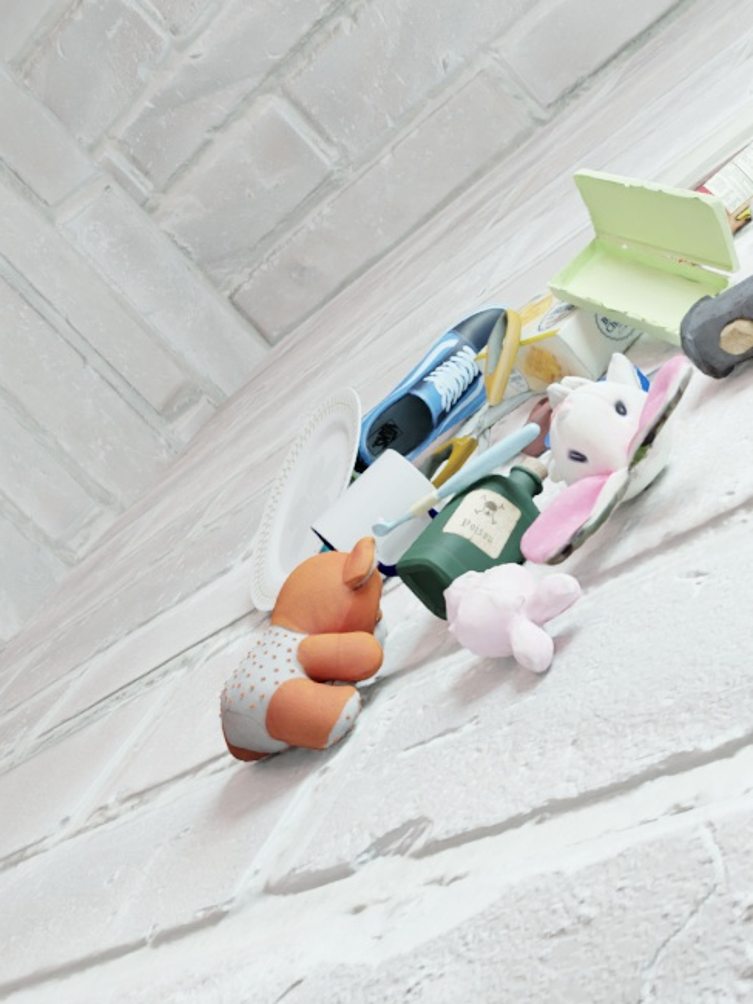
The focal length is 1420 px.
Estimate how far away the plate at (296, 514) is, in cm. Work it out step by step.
Edges: (352, 391), (256, 609)
True span: about 24.1 cm
Span in the image = sqrt((352 - 256)^2 + (609 - 391)^2) = 238 px
Distance = focal length * true span / span in the image = 1420 * 24.1 / 238 = 143.8 cm
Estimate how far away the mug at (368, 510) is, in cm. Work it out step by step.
Edges: (394, 451), (332, 549)
True span: about 10.0 cm
Span in the image = sqrt((394 - 332)^2 + (549 - 451)^2) = 116 px
Distance = focal length * true span / span in the image = 1420 * 10.0 / 116 = 122.4 cm
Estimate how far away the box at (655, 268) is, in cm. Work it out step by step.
Edges: (578, 254), (729, 286)
True span: about 12.7 cm
Span in the image = sqrt((729 - 578)^2 + (286 - 254)^2) = 154 px
Distance = focal length * true span / span in the image = 1420 * 12.7 / 154 = 117.1 cm
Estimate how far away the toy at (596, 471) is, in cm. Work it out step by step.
Edges: (685, 360), (528, 561)
True span: about 17.1 cm
Span in the image = sqrt((685 - 528)^2 + (561 - 360)^2) = 255 px
Distance = focal length * true span / span in the image = 1420 * 17.1 / 255 = 95.2 cm
